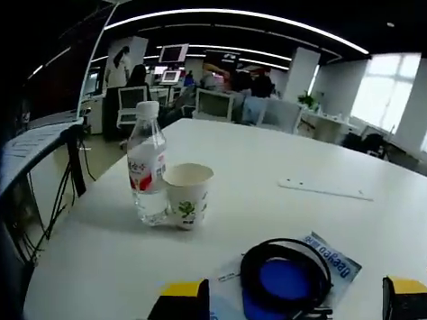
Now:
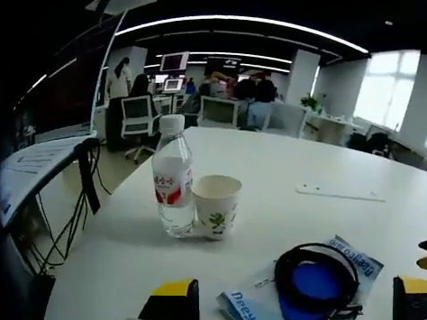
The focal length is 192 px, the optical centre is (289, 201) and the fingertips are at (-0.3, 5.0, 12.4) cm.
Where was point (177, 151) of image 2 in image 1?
[150, 137]
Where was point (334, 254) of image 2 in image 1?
[307, 252]
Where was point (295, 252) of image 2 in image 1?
[263, 247]
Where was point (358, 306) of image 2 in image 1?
[327, 310]
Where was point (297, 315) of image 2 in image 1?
[262, 313]
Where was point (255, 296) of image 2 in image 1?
[217, 289]
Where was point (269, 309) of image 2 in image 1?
[231, 305]
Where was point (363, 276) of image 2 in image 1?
[338, 277]
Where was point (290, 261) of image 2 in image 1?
[258, 256]
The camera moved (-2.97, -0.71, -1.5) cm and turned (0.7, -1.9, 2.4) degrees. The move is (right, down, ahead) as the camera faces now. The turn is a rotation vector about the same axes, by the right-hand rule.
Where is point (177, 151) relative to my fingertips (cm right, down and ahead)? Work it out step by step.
In image 1: (150, 137)
Lens distortion: too large to triangulate
Depth: about 20.2 cm
Right of the camera: about -14.0 cm
Down from the camera: about -6.1 cm
From the fingertips = (right, down, depth) - fingertips = (-14.0, -6.1, 20.2) - (-0.3, 5.0, 12.4) = (-13.7, -11.1, 7.8) cm
Is that point where the fingertips would close? no
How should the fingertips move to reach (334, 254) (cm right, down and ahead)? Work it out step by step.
In image 1: (307, 252)
Lens distortion: too large to triangulate
Depth: about 28.9 cm
Right of the camera: about 7.1 cm
Down from the camera: about 8.5 cm
From the fingertips = (right, down, depth) - fingertips = (7.1, 8.5, 28.9) - (-0.3, 5.0, 12.4) = (7.4, 3.5, 16.5) cm
Is that point where the fingertips would close? no
